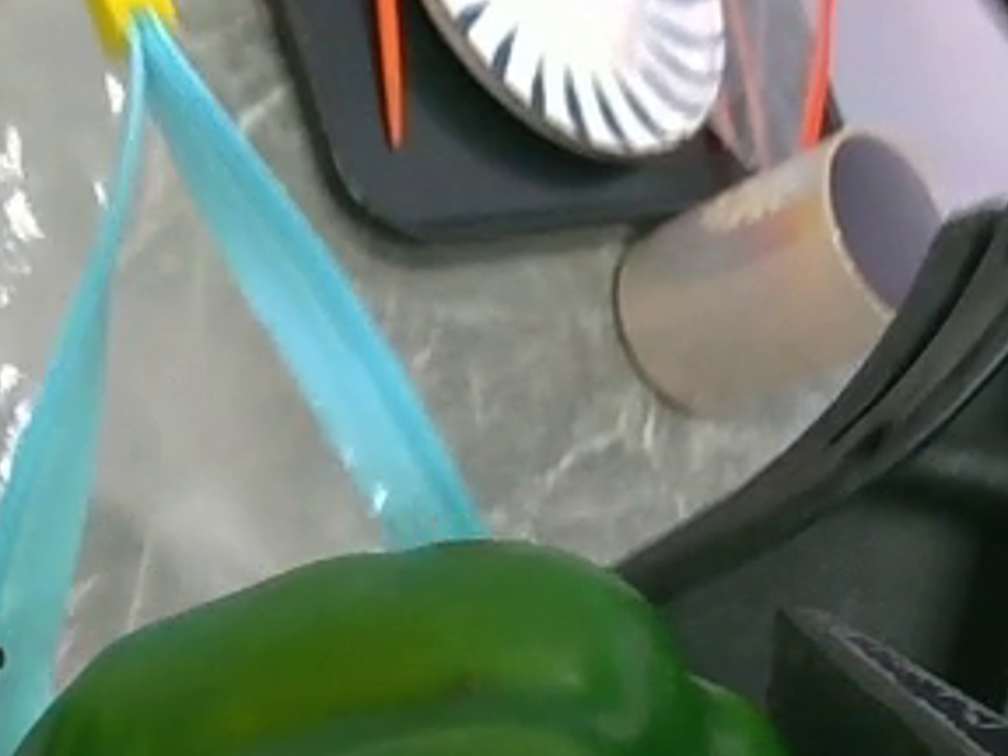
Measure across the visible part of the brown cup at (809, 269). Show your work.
Physical size: about 13.7 cm
Opposite edges: (636, 366), (933, 201)
Size in the image = sqrt((933 - 636)^2 + (366 - 201)^2) = 340 px
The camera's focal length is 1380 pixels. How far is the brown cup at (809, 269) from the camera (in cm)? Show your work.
Distance from the camera = focal length * physical size / size in the image = 1380 * 13.7 / 340 = 55.6 cm
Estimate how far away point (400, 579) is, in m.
0.119
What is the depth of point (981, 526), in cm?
17.2
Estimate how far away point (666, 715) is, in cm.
10.9
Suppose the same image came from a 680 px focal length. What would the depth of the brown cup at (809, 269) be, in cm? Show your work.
Distance from the camera = focal length * physical size / size in the image = 680 * 13.7 / 340 = 27.4 cm
